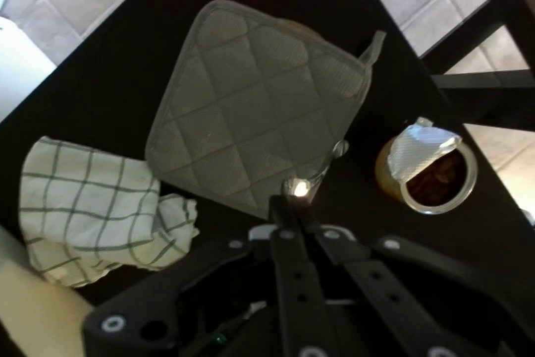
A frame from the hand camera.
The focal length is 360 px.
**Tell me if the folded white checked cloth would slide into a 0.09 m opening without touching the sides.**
no

